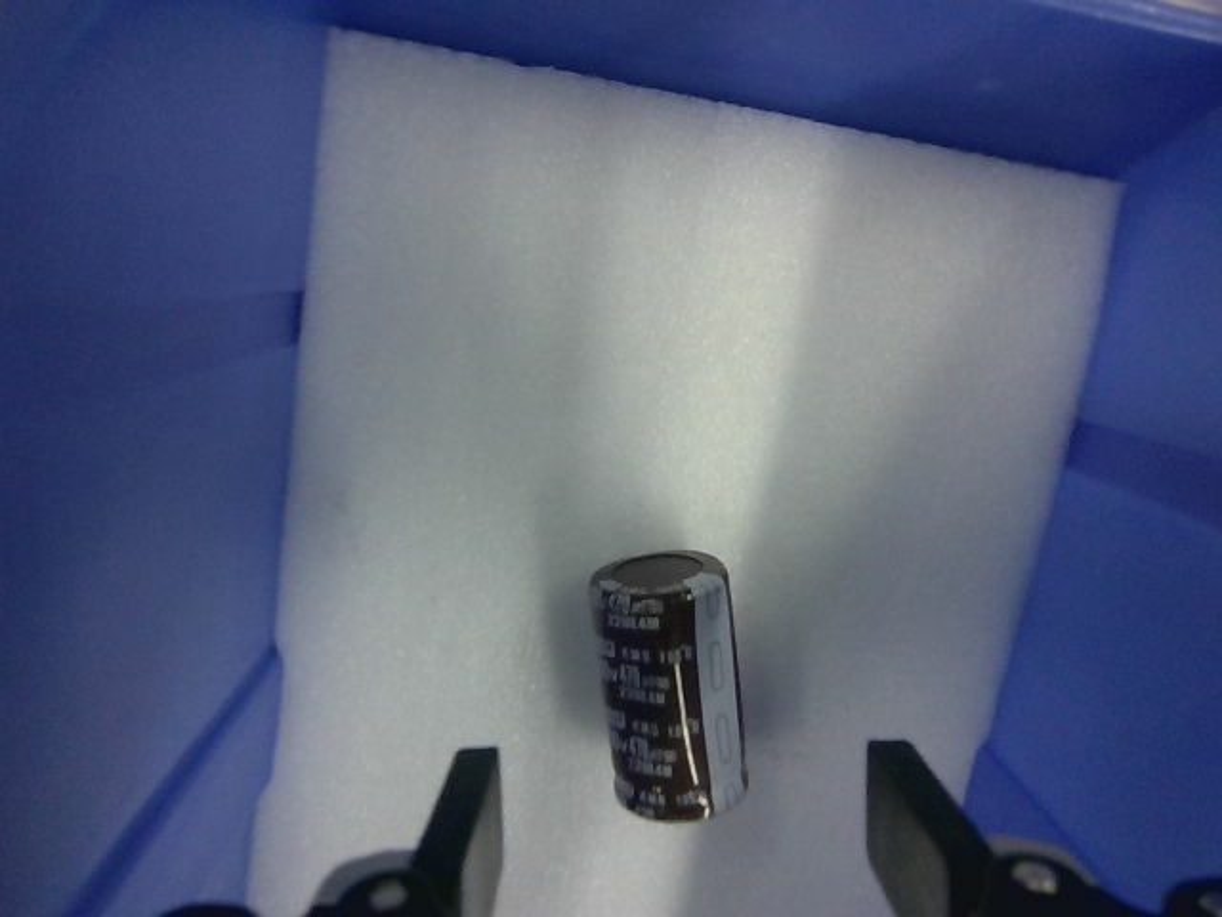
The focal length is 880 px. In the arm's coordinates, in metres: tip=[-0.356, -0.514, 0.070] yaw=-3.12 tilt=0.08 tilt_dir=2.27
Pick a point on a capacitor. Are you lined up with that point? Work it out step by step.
Capacitor: at (663, 619)
Where the gripper would land: (664, 707)
Gap right in the picture: about -0.001 m
Gap up in the picture: about 0.020 m
Picture right, in the arm's axes = (cos(yaw), sin(yaw)) = (cos(-3.12), sin(-3.12)) = (-1.000, -0.022)
Picture up, in the arm's axes = (-sin(yaw), cos(yaw)) = (0.022, -1.000)
Move = gap right * picture right + gap up * picture up = -0.001 * (-1.000, -0.022) + 0.020 * (0.022, -1.000) = (0.001, -0.020) m
New position = tip + move = (-0.356, -0.514) + (0.001, -0.020) = (-0.355, -0.534) m
Distance to move = sqrt(0.001^2 + (-0.020)^2) = 0.02002 m
Lined up (within 0.02 m)? 0.02002 >= 0.02, so no
